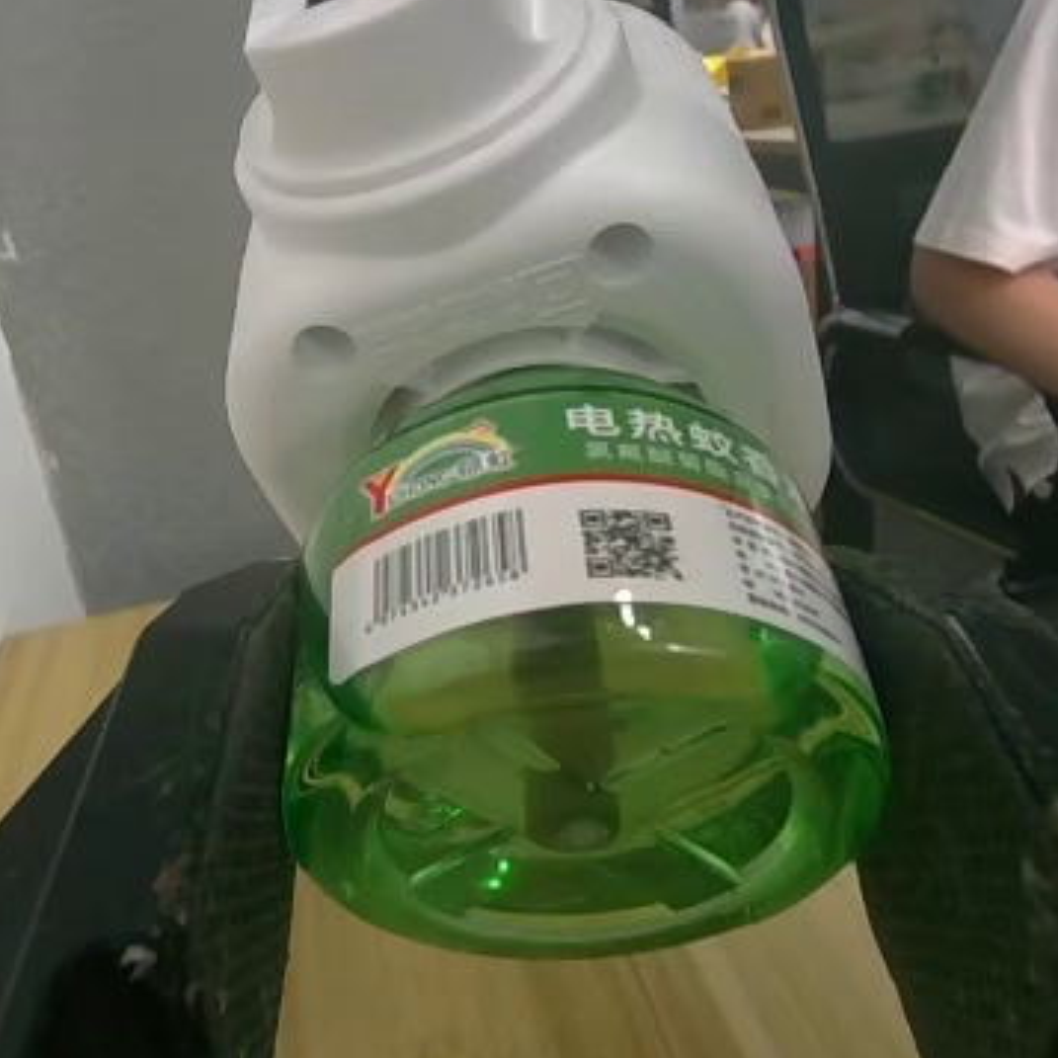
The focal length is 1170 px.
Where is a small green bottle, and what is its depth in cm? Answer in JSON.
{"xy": [496, 712], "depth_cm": 6.8}
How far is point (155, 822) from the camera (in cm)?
6.1
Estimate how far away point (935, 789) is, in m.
0.071
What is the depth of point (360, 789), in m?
0.074
